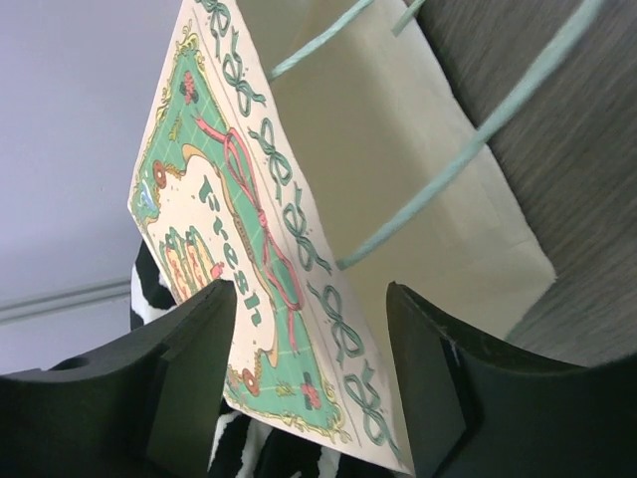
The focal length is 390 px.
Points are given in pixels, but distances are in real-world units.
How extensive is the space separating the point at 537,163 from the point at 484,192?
0.028 metres

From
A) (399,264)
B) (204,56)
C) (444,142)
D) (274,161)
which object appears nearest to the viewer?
(274,161)

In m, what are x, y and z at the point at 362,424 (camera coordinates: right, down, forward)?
(0.016, 0.067, 0.141)

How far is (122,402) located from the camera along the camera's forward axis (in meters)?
0.063

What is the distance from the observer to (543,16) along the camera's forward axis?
15.7 cm

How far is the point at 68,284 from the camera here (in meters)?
0.681

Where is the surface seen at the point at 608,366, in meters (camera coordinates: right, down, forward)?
(0.030, 0.013, 0.041)

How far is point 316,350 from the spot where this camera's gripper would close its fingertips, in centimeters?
2.8

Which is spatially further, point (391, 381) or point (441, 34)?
point (441, 34)

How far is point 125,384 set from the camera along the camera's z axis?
6.4cm

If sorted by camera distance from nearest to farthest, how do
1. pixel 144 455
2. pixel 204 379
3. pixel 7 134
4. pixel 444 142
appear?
pixel 144 455 → pixel 204 379 → pixel 444 142 → pixel 7 134

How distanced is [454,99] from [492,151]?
3.2 cm

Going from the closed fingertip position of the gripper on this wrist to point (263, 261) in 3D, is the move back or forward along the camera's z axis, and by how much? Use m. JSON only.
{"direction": "forward", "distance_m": 0.033}

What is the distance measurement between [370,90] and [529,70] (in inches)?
3.88

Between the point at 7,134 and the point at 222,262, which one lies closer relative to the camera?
the point at 222,262

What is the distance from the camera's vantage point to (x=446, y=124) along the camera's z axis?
19.8 cm

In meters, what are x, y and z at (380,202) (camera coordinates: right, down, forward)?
(0.042, -0.026, 0.266)

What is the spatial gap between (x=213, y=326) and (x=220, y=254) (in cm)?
11.6

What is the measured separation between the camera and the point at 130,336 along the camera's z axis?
0.092 m

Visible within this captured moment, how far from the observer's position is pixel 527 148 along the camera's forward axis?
17.4 cm

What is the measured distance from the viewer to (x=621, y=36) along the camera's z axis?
136 mm

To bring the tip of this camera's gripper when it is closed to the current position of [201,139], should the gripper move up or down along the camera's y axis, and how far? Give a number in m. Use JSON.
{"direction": "up", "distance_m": 0.070}

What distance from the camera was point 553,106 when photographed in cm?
16.0

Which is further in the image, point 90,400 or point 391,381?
point 391,381

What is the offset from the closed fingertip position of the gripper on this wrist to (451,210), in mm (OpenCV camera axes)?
(75, -35, 61)

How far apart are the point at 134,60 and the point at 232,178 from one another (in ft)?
1.138

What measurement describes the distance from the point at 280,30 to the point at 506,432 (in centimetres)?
30.7
